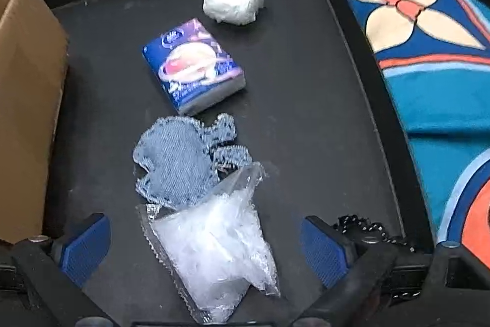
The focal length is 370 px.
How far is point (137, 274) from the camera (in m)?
0.20
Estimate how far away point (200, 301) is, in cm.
17.8
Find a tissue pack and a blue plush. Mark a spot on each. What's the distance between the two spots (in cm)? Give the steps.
Tissue pack: at (197, 75), depth ≈ 24.6 cm
Blue plush: at (181, 153), depth ≈ 22.1 cm
Gap across the image ≈ 5.1 cm
Depth gap = 24.6 - 22.1 = 2.5 cm
Total distance = sqrt(gap across the image^2 + depth gap^2) = sqrt(5.1^2 + 2.5^2) = 5.7 cm
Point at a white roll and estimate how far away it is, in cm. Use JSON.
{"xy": [231, 1], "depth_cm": 27.5}
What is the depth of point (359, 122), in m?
0.23
